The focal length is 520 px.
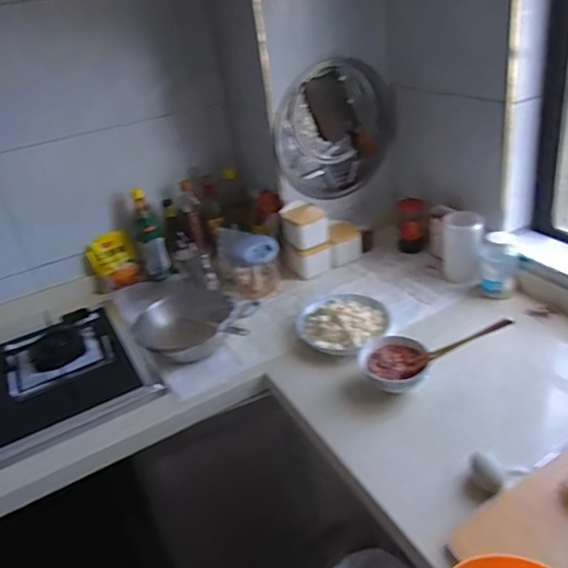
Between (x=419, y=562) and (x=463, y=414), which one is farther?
(x=463, y=414)

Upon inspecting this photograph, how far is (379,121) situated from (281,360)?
70.1 cm

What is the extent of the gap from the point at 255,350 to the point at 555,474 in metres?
0.588

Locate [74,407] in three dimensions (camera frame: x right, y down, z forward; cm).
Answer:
(-43.3, 25.3, 110.9)

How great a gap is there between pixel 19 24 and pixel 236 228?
26.82 inches

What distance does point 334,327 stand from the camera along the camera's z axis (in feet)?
3.520

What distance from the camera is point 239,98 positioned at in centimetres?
136.7

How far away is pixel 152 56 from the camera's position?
1.297 metres

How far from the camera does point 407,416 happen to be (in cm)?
92.6

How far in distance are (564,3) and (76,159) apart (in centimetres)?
118.4

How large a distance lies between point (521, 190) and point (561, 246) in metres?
0.155

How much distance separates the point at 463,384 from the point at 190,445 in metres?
0.602

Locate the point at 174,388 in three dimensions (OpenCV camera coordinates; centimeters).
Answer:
(-21.7, 20.6, 105.7)

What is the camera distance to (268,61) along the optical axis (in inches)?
46.10

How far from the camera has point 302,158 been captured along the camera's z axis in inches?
51.38

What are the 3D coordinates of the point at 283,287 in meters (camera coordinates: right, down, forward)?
(-0.001, 0.007, 1.349)

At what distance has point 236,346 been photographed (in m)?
1.146

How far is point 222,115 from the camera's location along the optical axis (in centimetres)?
139.8

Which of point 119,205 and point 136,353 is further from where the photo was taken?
point 119,205

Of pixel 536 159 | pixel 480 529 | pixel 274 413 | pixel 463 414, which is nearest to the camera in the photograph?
pixel 480 529

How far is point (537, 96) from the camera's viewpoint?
1054 mm

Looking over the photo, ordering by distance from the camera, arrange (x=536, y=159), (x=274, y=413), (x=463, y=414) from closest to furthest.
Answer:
1. (x=463, y=414)
2. (x=536, y=159)
3. (x=274, y=413)

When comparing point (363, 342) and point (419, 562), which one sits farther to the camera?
point (363, 342)
